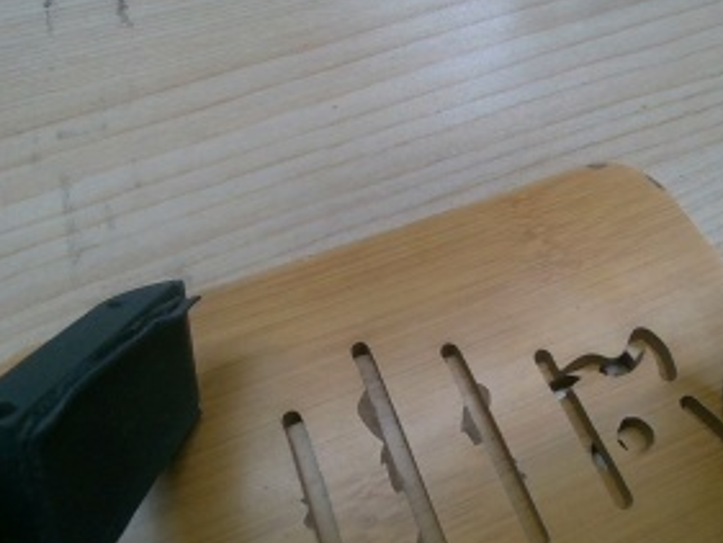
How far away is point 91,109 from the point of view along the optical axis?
15.1 centimetres

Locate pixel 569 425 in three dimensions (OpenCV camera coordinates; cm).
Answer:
(3.7, 2.7, 9.5)

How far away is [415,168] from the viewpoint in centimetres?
13.6

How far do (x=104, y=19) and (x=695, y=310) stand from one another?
6.93 inches

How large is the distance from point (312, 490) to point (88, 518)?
0.125 ft

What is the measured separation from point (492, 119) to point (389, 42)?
0.040 metres

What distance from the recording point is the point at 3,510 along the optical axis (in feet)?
0.190

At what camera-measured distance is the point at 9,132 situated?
0.149m

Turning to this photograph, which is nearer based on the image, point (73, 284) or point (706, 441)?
point (706, 441)

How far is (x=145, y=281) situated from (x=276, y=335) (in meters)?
0.037

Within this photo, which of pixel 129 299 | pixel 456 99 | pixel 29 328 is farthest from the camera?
pixel 456 99

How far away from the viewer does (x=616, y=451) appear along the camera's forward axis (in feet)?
0.304

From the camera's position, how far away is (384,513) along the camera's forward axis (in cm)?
9.1

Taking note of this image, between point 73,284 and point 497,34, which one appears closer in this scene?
point 73,284

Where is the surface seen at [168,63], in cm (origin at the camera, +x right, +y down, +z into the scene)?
(-5.3, -5.8, 15.9)

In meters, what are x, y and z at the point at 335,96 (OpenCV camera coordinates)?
(-0.007, -0.047, 0.149)

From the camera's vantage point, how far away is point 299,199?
0.437 ft

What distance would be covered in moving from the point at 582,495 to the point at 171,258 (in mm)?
96

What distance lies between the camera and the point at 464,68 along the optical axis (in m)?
0.152

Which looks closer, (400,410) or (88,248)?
(400,410)

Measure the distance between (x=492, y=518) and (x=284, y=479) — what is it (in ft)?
0.115

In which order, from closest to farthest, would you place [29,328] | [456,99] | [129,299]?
[129,299] < [29,328] < [456,99]

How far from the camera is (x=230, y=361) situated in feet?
0.348
